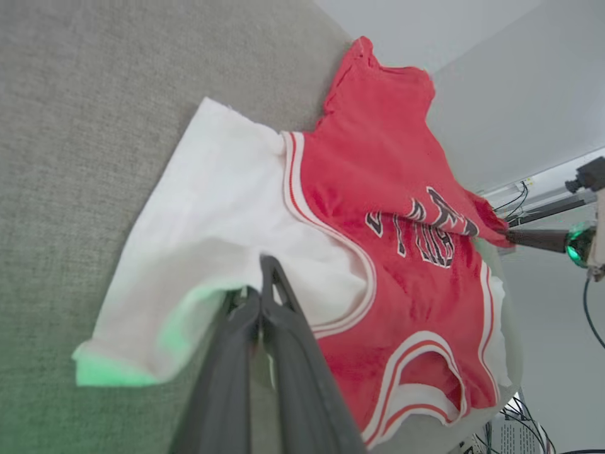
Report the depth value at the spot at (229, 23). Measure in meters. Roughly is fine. 0.19 meters.
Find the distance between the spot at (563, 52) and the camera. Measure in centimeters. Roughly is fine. 76 centimeters.
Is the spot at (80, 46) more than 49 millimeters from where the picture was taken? Yes.
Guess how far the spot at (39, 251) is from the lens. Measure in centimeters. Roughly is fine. 9 centimeters.
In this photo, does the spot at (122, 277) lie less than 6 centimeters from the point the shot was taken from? No.
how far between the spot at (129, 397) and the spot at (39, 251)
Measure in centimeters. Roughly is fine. 6 centimeters.
